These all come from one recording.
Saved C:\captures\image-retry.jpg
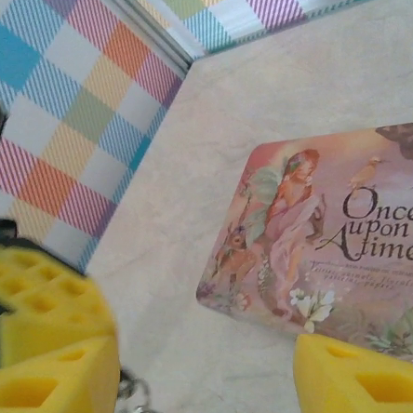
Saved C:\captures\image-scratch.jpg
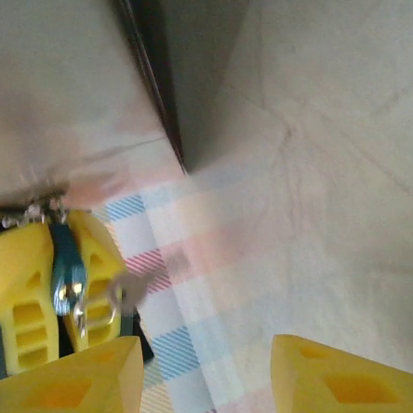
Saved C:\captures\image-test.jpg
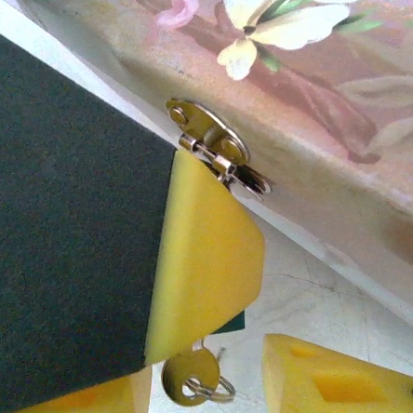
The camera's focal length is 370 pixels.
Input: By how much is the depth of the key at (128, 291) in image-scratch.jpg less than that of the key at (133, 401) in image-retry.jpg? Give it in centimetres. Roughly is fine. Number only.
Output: 31
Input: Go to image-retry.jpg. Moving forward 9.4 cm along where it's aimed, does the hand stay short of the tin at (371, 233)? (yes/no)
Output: Yes
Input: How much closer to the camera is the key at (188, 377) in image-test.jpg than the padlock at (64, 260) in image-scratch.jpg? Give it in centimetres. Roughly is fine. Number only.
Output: 4
